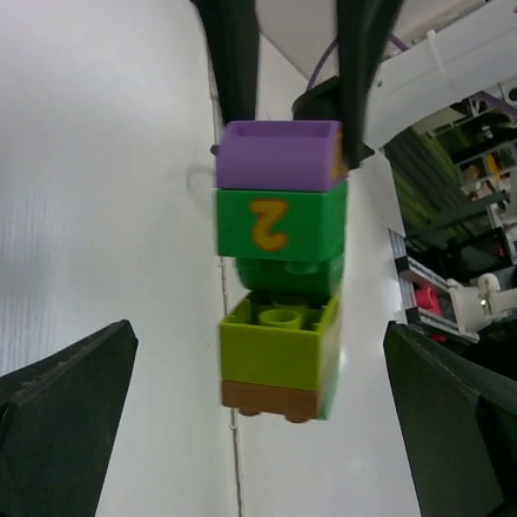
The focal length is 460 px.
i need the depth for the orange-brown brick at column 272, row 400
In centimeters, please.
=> Approximately 14.0 cm.
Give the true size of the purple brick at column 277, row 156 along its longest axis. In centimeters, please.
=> Roughly 3.3 cm.
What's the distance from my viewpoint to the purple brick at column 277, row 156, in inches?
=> 4.9 in.
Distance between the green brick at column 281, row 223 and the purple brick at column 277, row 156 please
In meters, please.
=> 0.018 m or so.
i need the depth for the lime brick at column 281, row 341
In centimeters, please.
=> About 13.3 cm from the camera.
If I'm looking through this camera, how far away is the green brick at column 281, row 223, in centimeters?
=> It's roughly 12.7 cm from the lens.
